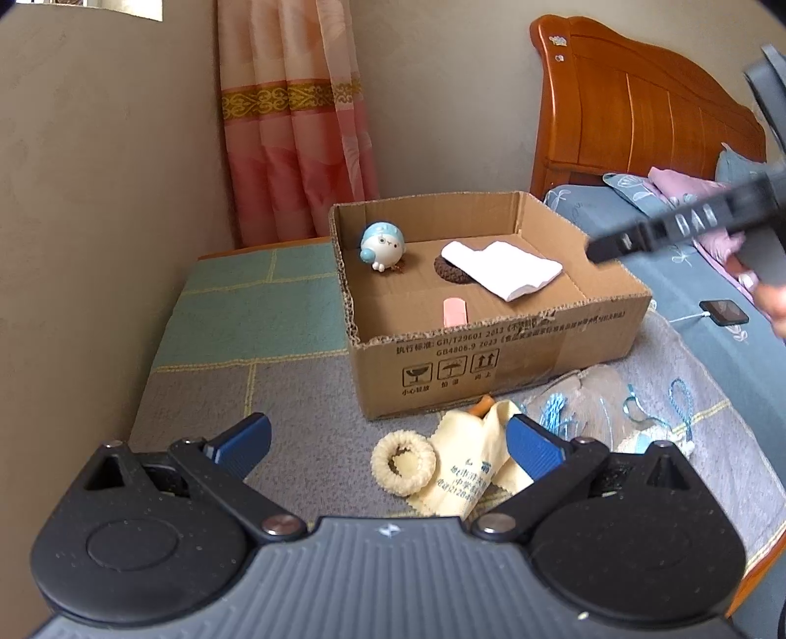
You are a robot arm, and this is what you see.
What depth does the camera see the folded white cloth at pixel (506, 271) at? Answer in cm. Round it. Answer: 35 centimeters.
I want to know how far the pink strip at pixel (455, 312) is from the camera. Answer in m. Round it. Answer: 0.32 meters.
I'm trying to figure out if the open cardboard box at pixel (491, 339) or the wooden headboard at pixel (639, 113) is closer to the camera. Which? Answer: The open cardboard box.
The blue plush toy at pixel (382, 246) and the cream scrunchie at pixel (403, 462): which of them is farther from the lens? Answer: The blue plush toy.
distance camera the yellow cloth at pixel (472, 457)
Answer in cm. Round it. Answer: 20 centimeters.
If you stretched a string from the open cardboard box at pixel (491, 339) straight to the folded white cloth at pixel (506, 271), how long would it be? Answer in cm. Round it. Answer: 14 centimeters.
